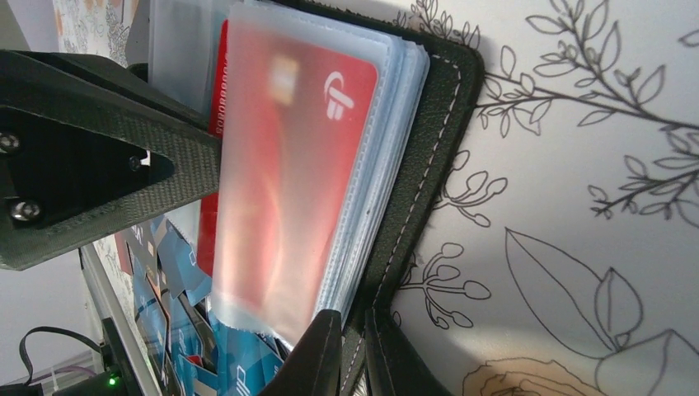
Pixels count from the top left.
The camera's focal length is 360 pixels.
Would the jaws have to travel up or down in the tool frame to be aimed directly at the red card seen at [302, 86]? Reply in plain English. For pointing at the red card seen at [302, 86], the required vertical shift in the gripper's frame is up.
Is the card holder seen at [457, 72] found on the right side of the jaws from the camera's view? yes
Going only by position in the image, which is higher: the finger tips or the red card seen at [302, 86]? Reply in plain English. The red card seen at [302, 86] is higher in the image.
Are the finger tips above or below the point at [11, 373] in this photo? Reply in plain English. In the photo, the finger tips are above the point at [11, 373].
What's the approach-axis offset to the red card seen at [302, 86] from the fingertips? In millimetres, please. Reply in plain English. For the fingertips to be even with the red card seen at [302, 86], the arm must advance 19 mm.
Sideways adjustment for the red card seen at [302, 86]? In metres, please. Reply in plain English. I need to move sideways to line up with the red card seen at [302, 86], and the move is 0.015 m left.
